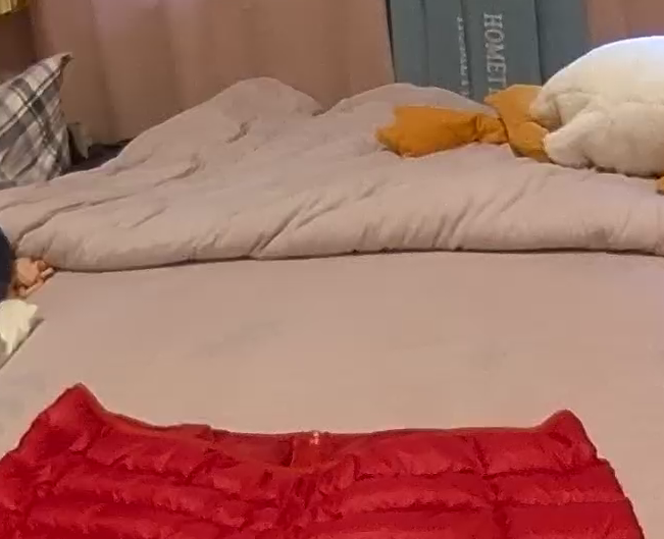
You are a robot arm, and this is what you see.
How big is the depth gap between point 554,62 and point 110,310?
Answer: 55.1 centimeters
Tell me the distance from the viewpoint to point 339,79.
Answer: 154.4 centimeters
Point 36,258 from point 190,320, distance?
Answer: 42.1 centimeters
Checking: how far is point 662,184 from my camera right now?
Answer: 76.8 centimeters
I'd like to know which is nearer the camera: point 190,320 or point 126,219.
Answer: point 190,320
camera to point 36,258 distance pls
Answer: 99.3 centimeters
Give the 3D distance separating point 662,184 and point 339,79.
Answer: 95.3 centimeters
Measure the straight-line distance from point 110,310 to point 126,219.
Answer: 20.5 centimeters
